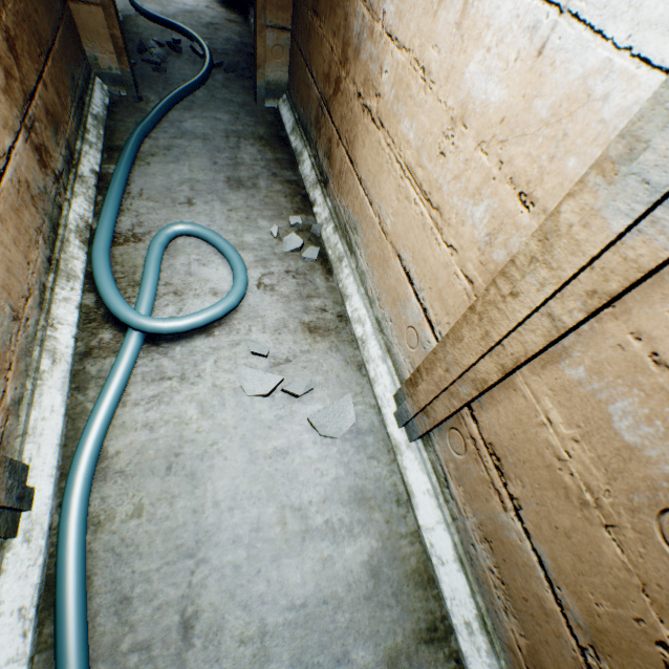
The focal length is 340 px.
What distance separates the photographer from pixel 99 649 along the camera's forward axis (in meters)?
1.20

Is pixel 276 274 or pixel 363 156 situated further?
pixel 276 274

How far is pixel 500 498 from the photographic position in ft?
3.88

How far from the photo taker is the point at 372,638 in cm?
136

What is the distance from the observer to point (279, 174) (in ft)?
9.51

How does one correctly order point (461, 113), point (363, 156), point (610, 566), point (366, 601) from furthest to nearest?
1. point (363, 156)
2. point (366, 601)
3. point (461, 113)
4. point (610, 566)

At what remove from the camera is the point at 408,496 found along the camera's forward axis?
1662 millimetres

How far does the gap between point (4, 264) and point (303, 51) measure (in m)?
2.66

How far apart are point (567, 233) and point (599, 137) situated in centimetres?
21

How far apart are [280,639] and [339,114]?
9.05ft

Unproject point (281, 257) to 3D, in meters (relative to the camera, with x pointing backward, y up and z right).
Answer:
(-2.38, 0.55, -0.38)

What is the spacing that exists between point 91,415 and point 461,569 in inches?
69.6

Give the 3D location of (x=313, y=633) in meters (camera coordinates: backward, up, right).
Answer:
(-1.33, -1.19, -0.09)

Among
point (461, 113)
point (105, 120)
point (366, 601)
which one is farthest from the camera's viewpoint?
point (105, 120)

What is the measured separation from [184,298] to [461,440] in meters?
1.72

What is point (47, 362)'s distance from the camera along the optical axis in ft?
5.18

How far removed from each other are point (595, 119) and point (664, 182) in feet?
0.85

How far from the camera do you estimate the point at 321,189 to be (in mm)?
2654

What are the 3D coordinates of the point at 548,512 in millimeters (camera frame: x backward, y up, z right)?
(-996, -528, 636)

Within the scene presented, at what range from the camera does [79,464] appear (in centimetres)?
141

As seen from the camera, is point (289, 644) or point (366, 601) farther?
point (366, 601)

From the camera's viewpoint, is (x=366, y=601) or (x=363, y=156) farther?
(x=363, y=156)

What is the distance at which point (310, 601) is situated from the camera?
1381 millimetres
